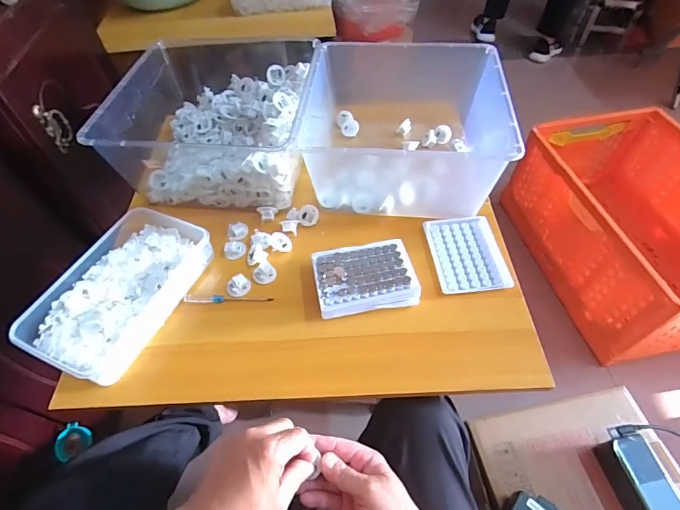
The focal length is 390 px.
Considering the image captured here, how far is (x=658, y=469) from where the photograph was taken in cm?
51.2

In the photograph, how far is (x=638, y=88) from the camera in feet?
4.935

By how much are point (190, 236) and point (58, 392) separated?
0.834 ft

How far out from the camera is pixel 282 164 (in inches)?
22.40

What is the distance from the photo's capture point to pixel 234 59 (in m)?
1.507

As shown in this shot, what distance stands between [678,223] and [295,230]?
102.7 centimetres

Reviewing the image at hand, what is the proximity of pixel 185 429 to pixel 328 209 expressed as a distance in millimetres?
501

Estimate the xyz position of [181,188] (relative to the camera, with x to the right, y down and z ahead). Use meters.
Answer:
(-0.252, -0.106, 0.620)

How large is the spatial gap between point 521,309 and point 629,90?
5.093ft

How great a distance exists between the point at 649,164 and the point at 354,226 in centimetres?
93.6

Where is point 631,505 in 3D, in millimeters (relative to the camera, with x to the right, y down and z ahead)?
(384, 330, 517)

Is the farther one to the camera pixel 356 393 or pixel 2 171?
pixel 2 171

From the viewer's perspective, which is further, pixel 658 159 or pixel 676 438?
pixel 658 159

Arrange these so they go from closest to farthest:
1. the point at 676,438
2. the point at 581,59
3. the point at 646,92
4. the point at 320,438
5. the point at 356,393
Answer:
the point at 320,438 < the point at 356,393 < the point at 676,438 < the point at 646,92 < the point at 581,59

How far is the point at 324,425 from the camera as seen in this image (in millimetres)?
906

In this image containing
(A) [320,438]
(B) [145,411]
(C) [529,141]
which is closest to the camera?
(A) [320,438]

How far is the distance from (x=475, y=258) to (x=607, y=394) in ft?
1.029

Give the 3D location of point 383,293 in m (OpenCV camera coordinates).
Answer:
(0.056, 0.049, 0.506)

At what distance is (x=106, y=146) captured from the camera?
1.796 ft

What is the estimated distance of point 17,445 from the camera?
60.6 cm

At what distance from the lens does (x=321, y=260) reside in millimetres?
538

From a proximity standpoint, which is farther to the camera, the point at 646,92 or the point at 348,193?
the point at 646,92

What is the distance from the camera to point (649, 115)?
1.014 metres
